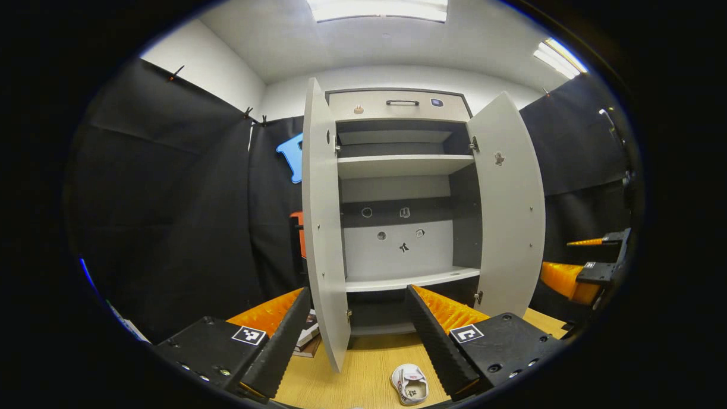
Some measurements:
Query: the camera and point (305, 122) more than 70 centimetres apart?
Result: No.
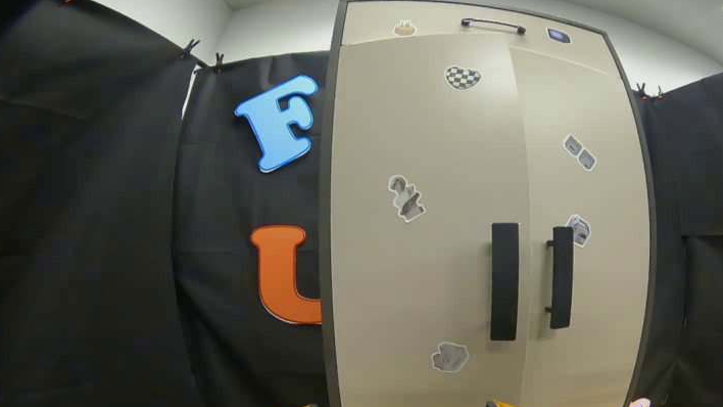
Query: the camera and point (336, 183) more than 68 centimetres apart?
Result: No.
